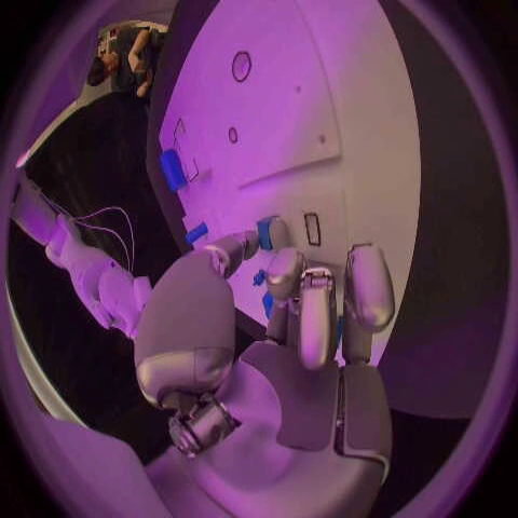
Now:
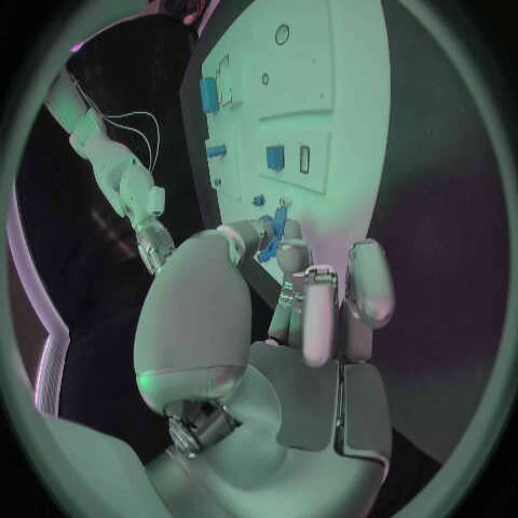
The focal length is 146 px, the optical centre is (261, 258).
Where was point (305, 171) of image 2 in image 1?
[316, 242]
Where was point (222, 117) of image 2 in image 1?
[194, 193]
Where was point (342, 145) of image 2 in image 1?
[362, 199]
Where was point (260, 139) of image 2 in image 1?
[246, 212]
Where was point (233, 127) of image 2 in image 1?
[209, 202]
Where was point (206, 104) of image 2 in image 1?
[173, 182]
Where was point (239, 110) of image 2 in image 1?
[210, 182]
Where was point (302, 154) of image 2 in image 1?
[308, 223]
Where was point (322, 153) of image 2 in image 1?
[336, 217]
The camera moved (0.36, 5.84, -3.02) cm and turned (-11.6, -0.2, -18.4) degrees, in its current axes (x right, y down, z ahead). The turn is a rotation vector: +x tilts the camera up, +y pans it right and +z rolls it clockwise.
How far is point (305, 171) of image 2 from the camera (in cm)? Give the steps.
Same point in image 1: (316, 242)
Lens distortion: too large to triangulate
Estimated depth: about 14.3 cm
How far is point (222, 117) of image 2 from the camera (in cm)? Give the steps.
Same point in image 1: (194, 193)
Lens distortion: too large to triangulate
Estimated depth: about 23.3 cm
